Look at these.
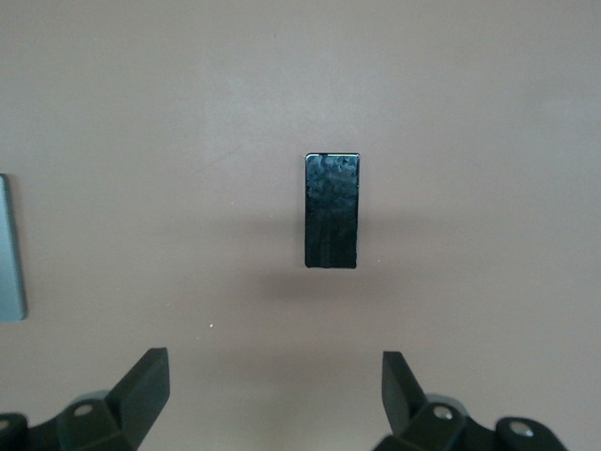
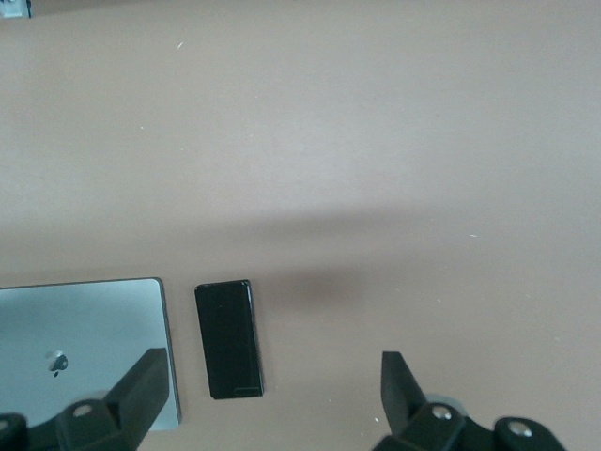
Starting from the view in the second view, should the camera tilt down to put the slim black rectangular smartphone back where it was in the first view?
yes
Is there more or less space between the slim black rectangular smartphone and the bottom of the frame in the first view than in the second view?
more
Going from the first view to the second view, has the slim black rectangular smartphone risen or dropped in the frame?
dropped
